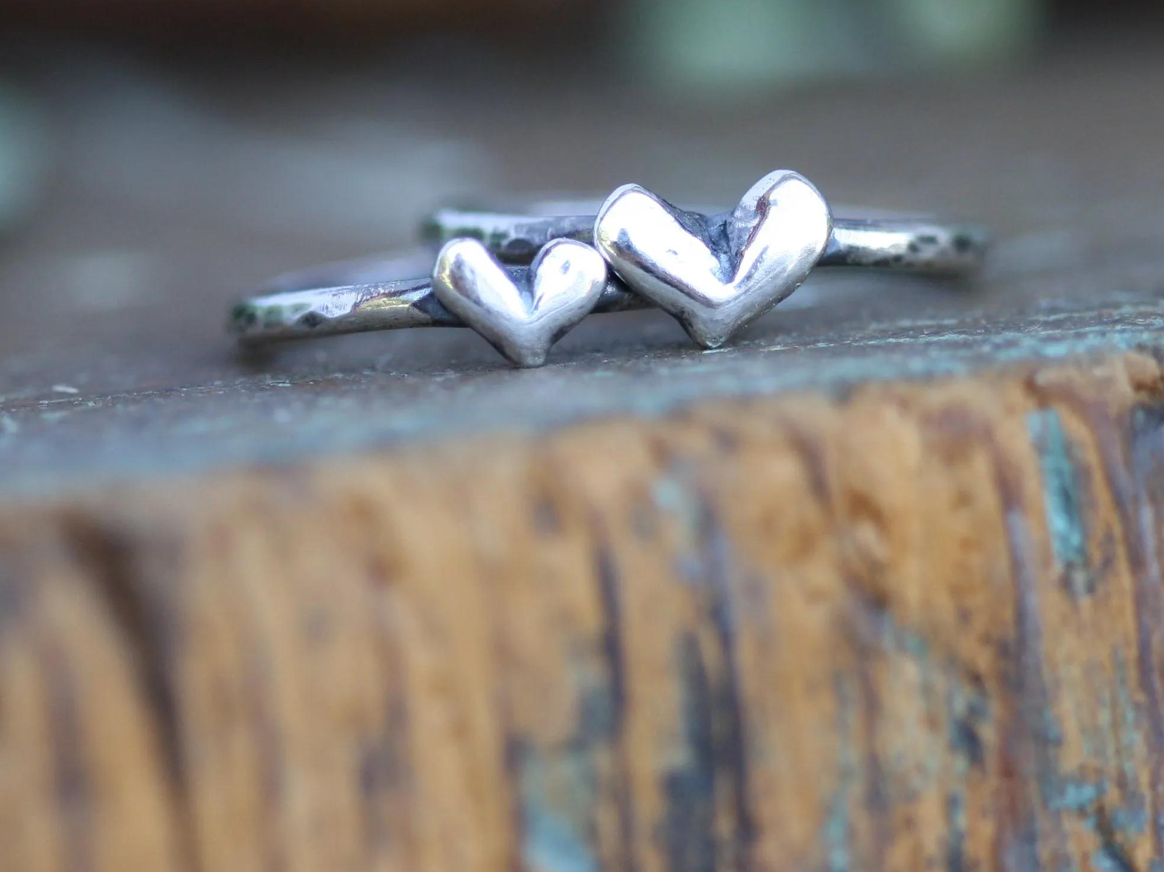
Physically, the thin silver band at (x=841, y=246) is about 0.02 meters in length.
